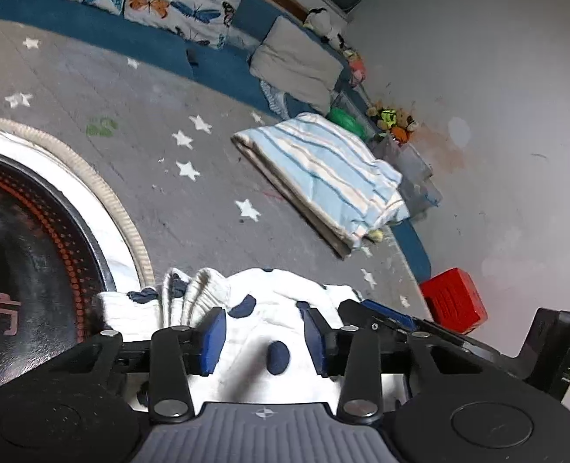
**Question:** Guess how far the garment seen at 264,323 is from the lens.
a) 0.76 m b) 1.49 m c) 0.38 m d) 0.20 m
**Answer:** d

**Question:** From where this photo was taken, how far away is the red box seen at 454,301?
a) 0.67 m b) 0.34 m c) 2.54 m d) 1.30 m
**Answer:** d

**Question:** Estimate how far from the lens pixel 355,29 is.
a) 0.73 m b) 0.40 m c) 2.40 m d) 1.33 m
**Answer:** c

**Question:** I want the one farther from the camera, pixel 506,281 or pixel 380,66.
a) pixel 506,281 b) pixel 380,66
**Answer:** b

